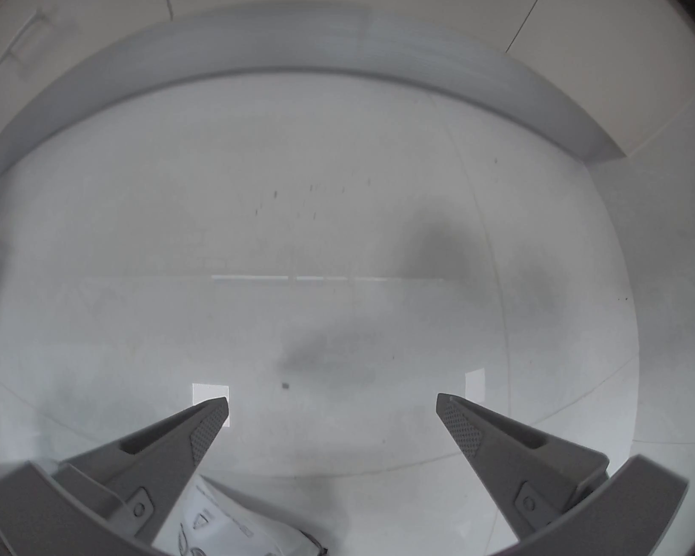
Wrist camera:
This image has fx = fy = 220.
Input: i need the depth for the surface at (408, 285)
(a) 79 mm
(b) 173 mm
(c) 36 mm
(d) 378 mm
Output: b
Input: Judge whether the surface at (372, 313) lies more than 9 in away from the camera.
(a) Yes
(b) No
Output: b
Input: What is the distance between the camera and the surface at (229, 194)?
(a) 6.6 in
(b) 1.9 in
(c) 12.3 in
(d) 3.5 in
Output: a
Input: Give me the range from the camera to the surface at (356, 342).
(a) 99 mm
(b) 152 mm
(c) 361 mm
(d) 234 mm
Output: b
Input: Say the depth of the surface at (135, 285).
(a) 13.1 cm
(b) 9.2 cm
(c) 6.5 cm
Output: a
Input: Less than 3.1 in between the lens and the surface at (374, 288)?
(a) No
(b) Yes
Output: a
